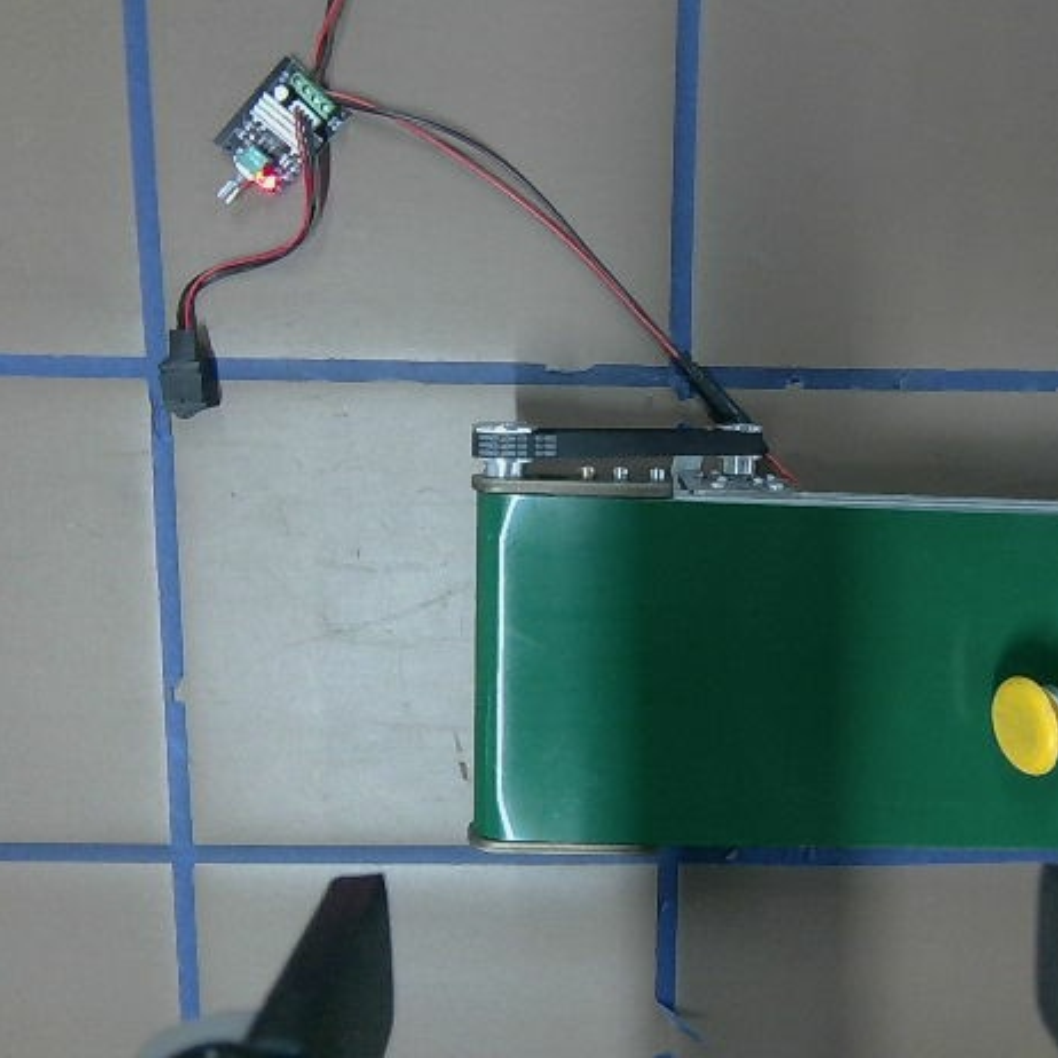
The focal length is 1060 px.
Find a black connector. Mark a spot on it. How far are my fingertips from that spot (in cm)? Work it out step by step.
Where the fingertips would meet: at (704, 893), depth ≈ 16.0 cm
Black connector: at (191, 372), depth ≈ 46.9 cm
Forward = object depth − fingertip depth = 46.9 − 16.0 = 30.9 cm
Right of the fingertips ≈ -20.3 cm
Down from the fingertips ≈ -12.0 cm
Straight-line distance = √(forward² + right² + down²) = √(30.9² + (-20.3)² + (-12.0)²) = 38.9 cm
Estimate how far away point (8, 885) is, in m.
0.521
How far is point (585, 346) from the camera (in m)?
0.486
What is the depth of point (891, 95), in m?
0.473
